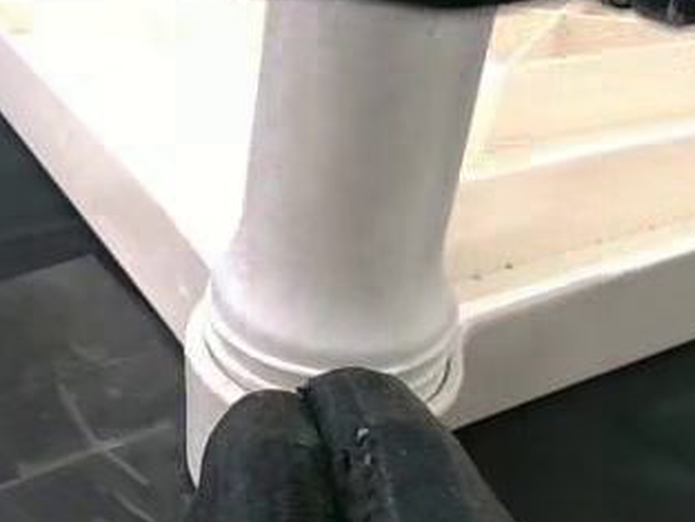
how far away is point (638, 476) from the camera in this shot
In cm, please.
20.5 cm
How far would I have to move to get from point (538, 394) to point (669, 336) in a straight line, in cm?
4.8 cm
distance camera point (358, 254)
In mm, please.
136 mm
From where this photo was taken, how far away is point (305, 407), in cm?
8.8 cm
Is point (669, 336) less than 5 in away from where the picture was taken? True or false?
false
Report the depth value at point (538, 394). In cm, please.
20.6 cm
